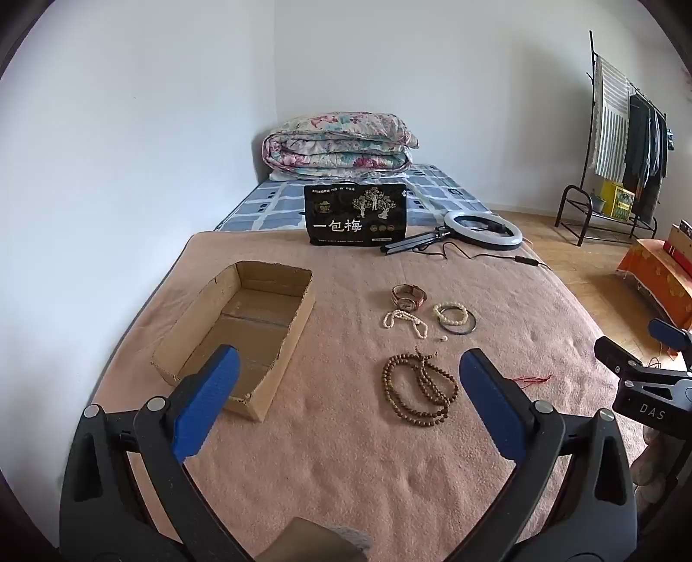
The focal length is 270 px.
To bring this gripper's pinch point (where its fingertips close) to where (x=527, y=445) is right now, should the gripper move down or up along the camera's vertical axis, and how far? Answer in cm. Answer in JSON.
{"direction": "down", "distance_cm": 1.6}

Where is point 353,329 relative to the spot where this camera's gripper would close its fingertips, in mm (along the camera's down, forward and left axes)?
(57, 294, -11)

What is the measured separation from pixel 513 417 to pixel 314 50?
185.7 cm

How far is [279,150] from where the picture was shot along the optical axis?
1141 millimetres

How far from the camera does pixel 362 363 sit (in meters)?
0.366

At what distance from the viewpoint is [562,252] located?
4.310ft

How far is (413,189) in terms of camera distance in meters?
1.105

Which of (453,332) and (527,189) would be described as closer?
(453,332)

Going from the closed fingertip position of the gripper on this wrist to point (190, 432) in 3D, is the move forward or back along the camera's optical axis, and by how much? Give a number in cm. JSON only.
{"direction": "back", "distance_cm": 6.7}

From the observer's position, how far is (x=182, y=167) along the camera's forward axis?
0.601 m

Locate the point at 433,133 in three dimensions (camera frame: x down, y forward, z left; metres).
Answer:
(-0.926, 1.544, -0.578)

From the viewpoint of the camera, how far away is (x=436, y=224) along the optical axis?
0.795 m

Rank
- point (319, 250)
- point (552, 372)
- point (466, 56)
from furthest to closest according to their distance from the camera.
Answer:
point (466, 56), point (319, 250), point (552, 372)

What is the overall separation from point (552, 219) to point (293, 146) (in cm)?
212.7

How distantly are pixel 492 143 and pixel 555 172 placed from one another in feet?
2.331

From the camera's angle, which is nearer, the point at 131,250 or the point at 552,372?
the point at 552,372

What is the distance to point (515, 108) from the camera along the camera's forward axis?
1.382 metres

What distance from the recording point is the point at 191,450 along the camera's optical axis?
6.1 centimetres

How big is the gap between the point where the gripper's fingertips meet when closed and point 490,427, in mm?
80

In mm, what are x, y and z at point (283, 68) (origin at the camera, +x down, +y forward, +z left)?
(-1281, 1280, 400)

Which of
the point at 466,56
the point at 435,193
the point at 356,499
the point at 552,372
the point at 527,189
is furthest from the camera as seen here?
the point at 527,189

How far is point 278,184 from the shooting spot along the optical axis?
3.910 ft

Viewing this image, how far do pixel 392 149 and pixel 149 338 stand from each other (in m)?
1.205

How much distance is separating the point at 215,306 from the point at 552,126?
2.442 metres

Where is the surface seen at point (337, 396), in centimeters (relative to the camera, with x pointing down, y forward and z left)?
(16.2, 32.2, 1.3)

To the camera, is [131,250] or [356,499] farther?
[131,250]

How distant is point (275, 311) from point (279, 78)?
1584 millimetres
